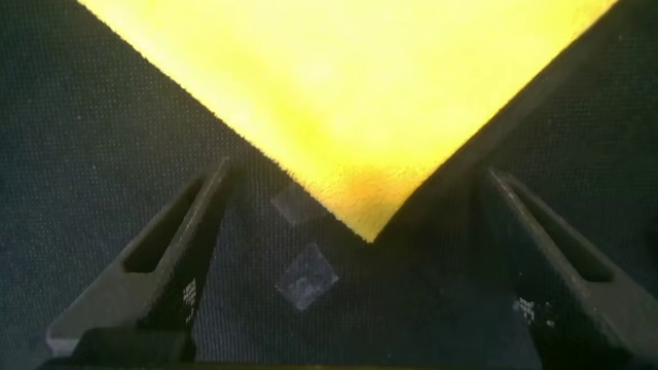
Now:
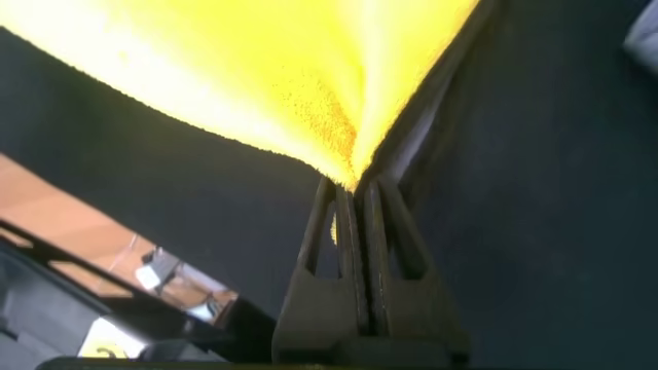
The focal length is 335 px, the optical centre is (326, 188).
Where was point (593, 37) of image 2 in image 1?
[619, 212]
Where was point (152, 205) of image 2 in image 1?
out of view
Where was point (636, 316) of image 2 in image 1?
out of view
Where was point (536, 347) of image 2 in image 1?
out of view
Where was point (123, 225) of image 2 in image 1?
out of view
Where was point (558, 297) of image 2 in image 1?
out of view
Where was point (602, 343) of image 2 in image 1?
out of view
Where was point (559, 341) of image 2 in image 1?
out of view
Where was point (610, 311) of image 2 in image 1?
out of view
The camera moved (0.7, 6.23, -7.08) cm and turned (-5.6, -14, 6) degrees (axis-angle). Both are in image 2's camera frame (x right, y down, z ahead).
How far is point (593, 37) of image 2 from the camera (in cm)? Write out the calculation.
Match in image 1: (619, 212)
Lens distortion: small
With the camera's turn undone = (619, 212) rotated by (5.6, 14, -6) degrees = (808, 136)
Shift in x = 808 - 593 = 215 px
Pixels from centre = 808 - 326 = 482 px
Depth = (focal length · move right - pixels from centre · move ahead) / shift = (335 · 0.7 - 482 · (-7.08)) / 215 = (234.5 - (-3412.56)) / 215 = 3647.06 / 215 = 17.0 cm
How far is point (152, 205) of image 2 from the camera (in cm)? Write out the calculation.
Match in image 1: out of view, so can't triangulate
Estimated depth ≈ 26.7 cm
